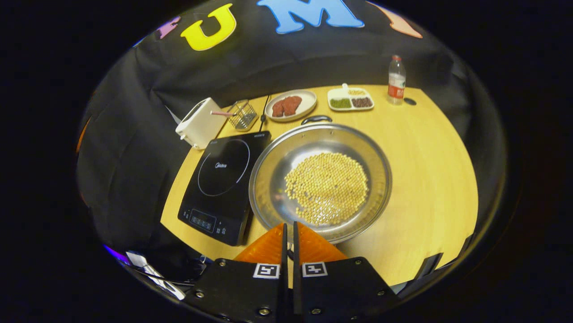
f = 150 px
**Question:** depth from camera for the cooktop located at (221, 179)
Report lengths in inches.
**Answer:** Estimated at 12.5in.

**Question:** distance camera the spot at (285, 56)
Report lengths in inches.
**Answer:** The depth is 15.6in.

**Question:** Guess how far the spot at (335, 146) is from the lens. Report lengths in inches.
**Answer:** 11.4in from the camera.

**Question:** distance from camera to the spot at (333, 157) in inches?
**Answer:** Looks like 11.2in.

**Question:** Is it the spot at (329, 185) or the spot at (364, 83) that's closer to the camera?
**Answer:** The spot at (329, 185) is closer.

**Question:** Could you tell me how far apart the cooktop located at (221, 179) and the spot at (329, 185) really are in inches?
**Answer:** Looks like 9.6in.

